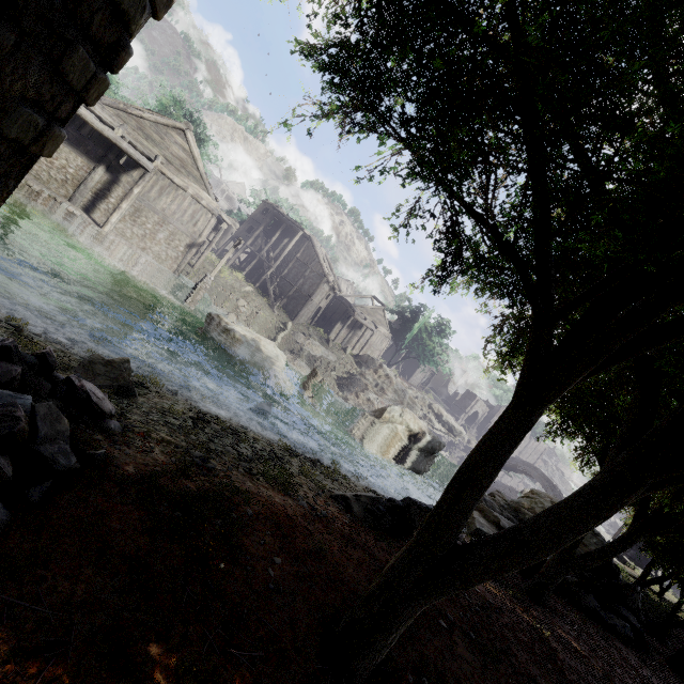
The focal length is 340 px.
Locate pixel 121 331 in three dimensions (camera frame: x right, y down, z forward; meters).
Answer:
(-8.22, -0.38, 12.74)

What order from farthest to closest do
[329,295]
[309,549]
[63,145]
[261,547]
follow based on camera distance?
[329,295]
[63,145]
[309,549]
[261,547]

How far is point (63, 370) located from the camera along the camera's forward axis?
6676mm

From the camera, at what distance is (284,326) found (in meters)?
36.6

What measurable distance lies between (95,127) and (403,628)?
2573 cm

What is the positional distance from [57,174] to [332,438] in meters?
22.7

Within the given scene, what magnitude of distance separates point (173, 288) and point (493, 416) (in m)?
67.1

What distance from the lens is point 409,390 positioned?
48.5 metres

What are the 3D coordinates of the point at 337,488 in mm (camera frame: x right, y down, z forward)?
(-133, 4052, 9430)

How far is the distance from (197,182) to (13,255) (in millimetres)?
14138

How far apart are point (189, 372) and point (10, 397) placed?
32.9 ft

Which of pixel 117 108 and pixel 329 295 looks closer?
pixel 117 108

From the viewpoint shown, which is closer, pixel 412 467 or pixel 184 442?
pixel 184 442

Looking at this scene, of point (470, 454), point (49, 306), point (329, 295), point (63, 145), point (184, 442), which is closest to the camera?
point (470, 454)

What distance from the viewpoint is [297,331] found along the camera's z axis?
37250 mm

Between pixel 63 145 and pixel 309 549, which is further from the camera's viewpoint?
pixel 63 145

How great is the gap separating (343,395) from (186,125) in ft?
78.1

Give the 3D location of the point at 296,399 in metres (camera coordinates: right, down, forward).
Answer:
(-2.87, 3.61, 21.58)

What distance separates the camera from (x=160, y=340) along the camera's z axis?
1485cm

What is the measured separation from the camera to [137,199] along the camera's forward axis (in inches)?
900

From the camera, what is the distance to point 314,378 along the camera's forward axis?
24453 millimetres

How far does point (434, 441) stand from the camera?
83.0ft

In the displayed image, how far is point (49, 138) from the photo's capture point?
12.3ft
